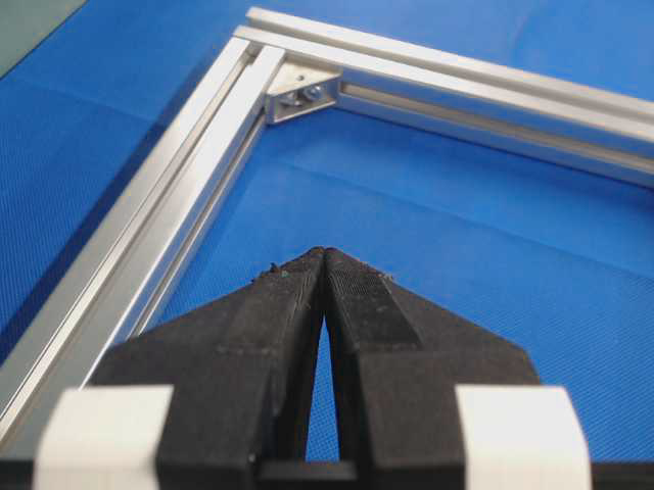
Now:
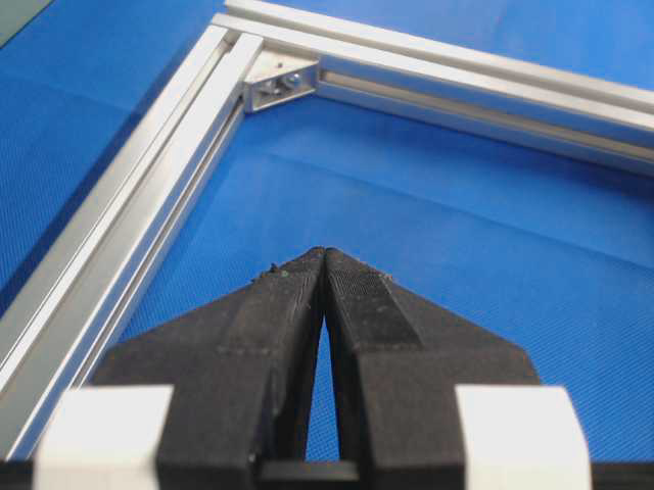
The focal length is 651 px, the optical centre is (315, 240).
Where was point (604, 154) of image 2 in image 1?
[621, 169]
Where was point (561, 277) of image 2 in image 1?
[578, 290]
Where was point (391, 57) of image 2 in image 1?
[411, 71]
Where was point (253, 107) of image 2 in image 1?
[275, 119]
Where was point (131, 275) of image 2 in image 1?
[156, 282]
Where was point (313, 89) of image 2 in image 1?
[333, 101]
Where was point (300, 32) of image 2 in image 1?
[322, 44]
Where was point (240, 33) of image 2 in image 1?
[263, 45]
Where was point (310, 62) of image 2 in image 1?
[331, 75]
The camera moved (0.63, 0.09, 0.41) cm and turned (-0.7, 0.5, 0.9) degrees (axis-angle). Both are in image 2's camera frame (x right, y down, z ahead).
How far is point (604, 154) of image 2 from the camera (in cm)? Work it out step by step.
Match in image 1: (621, 169)
Lens distortion: small
Corrected for the turn = (621, 169) rotated by (0.7, -0.5, -0.9) degrees = (613, 157)
Parallax in x = 613 - 604 = 9 px, too small to triangulate
Depth by eye ≈ 30.9 cm
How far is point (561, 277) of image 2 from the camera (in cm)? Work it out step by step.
Match in image 1: (578, 290)
Lens distortion: small
Corrected for the turn = (578, 290) rotated by (0.7, -0.5, -0.9) degrees = (572, 278)
Parallax in x = 572 - 561 = 11 px
Pixels from centre = 572 - 315 = 257 px
Depth = (focal length × move right - pixels from centre × move ahead) / parallax = (651 × 0.63 - 257 × 0.41) / 11 = (410.13 - 105.37) / 11 = 304.76 / 11 = 27.7 cm
